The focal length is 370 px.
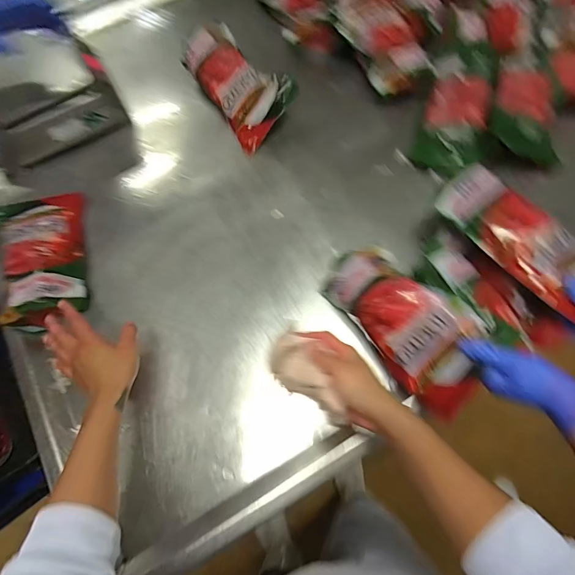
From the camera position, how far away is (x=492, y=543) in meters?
0.31

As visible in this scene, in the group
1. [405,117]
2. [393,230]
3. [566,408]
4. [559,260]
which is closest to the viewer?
[566,408]

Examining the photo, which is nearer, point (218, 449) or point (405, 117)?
point (218, 449)

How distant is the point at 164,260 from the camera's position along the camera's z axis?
66.5cm

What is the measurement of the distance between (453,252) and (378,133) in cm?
31.7

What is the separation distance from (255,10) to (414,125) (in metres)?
0.50

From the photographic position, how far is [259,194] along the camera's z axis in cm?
70.1

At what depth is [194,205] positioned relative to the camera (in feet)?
2.32

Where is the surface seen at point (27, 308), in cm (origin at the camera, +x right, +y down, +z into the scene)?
(-41.7, 3.4, 58.7)

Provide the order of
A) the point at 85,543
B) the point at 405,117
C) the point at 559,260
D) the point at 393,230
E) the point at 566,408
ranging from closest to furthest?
the point at 85,543 → the point at 566,408 → the point at 559,260 → the point at 393,230 → the point at 405,117

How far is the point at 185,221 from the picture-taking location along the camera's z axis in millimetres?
697

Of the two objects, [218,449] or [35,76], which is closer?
[218,449]

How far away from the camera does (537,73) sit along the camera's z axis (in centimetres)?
69.4

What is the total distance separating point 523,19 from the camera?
2.447 ft

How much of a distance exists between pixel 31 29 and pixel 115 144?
21.8 cm

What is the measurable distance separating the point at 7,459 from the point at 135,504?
646mm

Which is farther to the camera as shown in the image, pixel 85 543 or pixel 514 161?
pixel 514 161

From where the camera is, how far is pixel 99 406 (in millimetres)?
436

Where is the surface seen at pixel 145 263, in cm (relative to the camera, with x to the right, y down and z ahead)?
(-25.7, -4.3, 66.5)

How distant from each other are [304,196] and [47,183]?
533 millimetres

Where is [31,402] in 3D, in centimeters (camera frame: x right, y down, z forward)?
(-39.0, 17.5, 55.8)

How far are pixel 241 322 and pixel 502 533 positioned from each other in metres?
0.43

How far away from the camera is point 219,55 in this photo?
2.360ft
